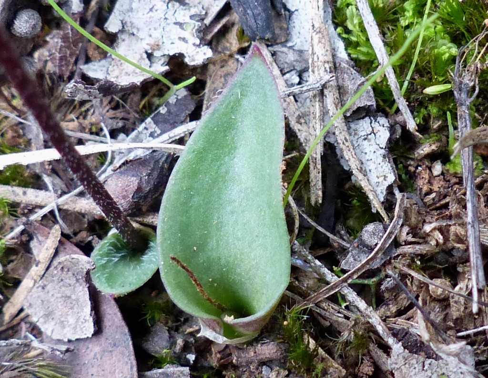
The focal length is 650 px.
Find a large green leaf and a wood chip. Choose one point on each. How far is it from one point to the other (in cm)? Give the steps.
Large green leaf: at (229, 210), depth ≈ 9.5 cm
Wood chip: at (63, 300), depth ≈ 10.6 cm
Offset in the image plane ≈ 3.1 cm
Depth offset = 10.6 - 9.5 = 1.1 cm
Distance = √(offset in the image plane² + depth offset²) = √(3.1² + 1.1²) = 3.3 cm
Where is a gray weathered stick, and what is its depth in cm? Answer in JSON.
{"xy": [342, 128], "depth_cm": 10.6}
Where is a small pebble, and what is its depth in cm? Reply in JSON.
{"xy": [26, 23], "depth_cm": 11.6}
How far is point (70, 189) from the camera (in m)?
0.114
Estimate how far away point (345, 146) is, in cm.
10.5
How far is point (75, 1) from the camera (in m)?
0.118
